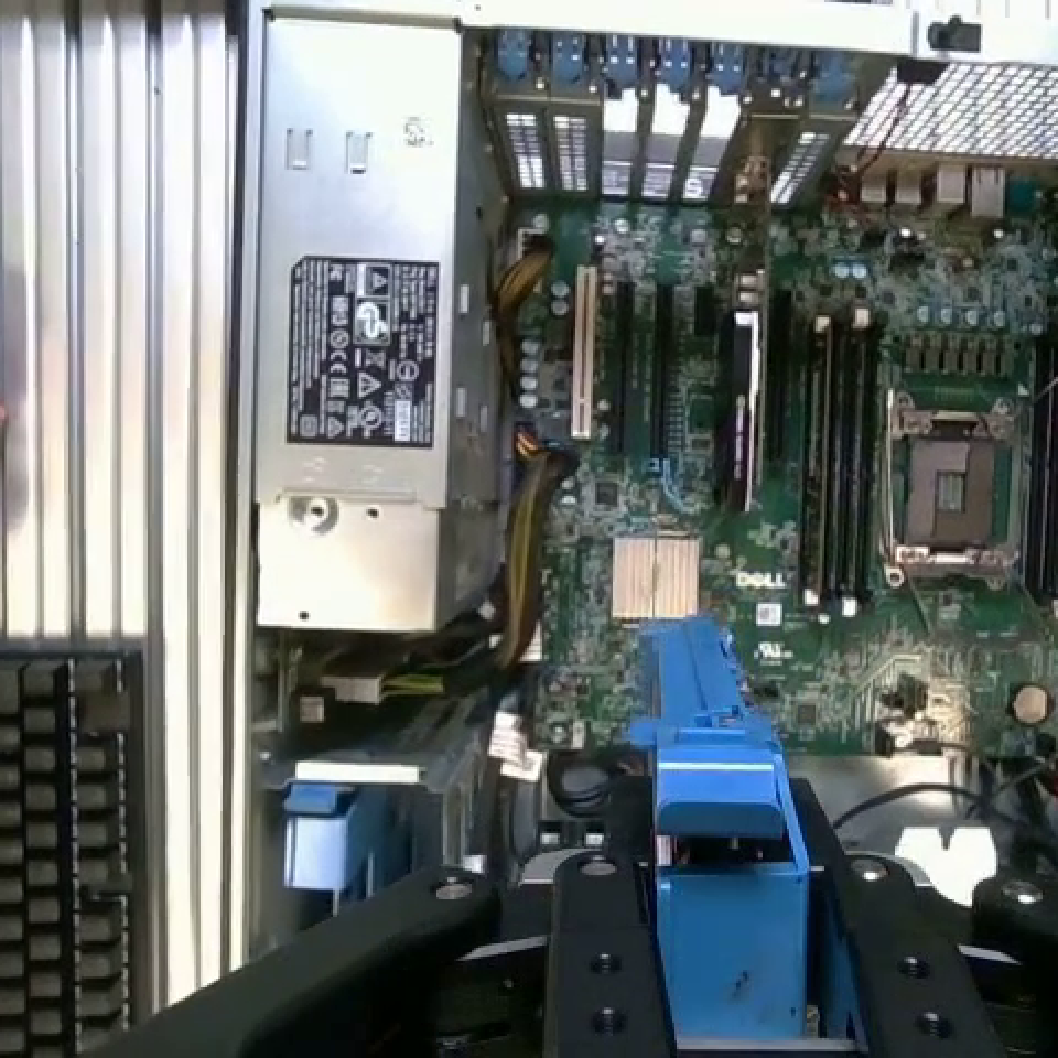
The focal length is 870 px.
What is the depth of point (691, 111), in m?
0.35
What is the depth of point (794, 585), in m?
0.46
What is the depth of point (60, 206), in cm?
45.7
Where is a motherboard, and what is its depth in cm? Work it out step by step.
Position in the image: (840, 441)
Opposite edges: (809, 752), (818, 215)
Size in pixels = √((818 − 809)² + (752 − 215)²) = 537 px
Real size ≈ 28.6 cm
Depth = focal length × real size ÷ size in pixels = 870 × 28.6 ÷ 537 = 46.3 cm
